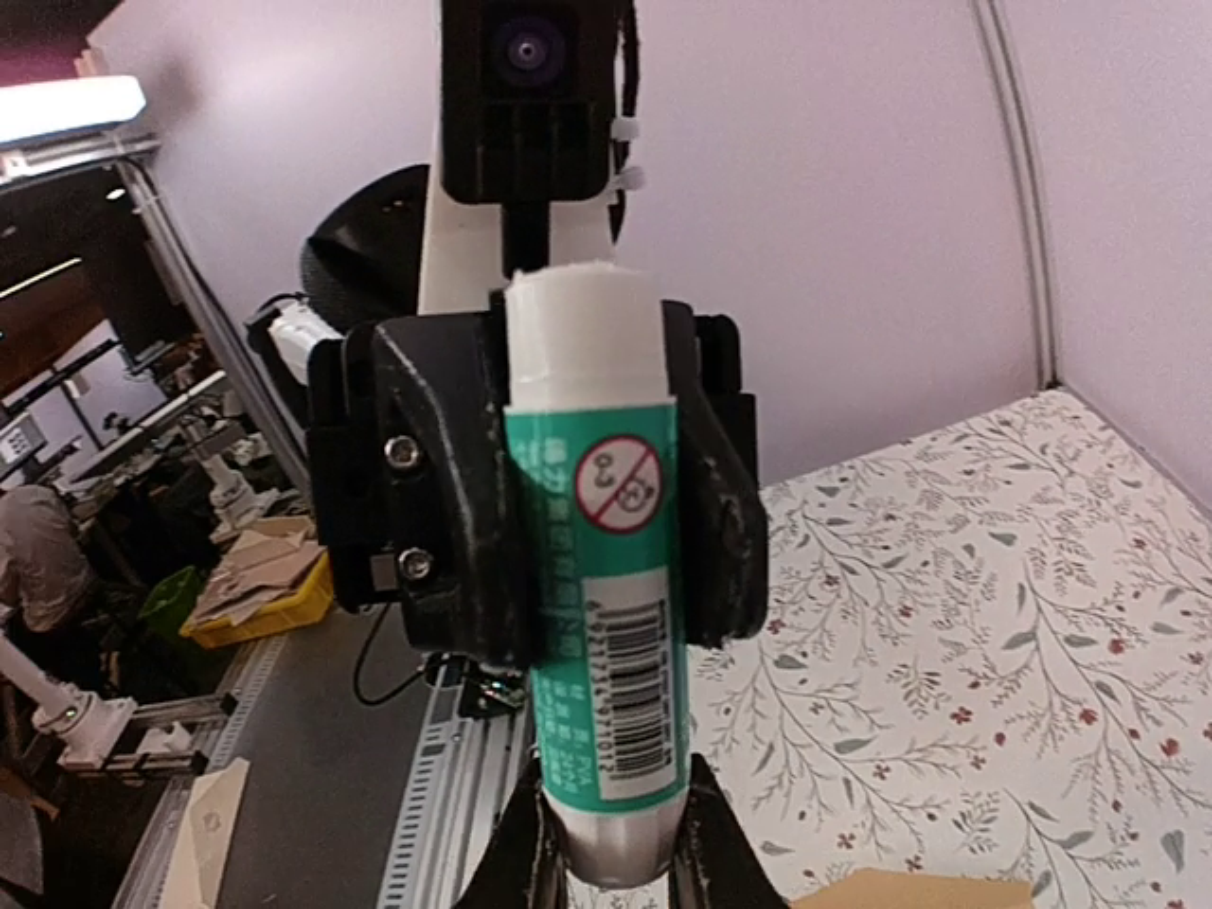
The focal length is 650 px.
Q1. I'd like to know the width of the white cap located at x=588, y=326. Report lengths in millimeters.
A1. 17 millimeters

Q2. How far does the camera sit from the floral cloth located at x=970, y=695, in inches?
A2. 17.3 inches

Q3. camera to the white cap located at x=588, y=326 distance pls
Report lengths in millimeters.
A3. 64 millimeters

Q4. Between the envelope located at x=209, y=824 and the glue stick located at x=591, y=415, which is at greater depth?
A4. the envelope

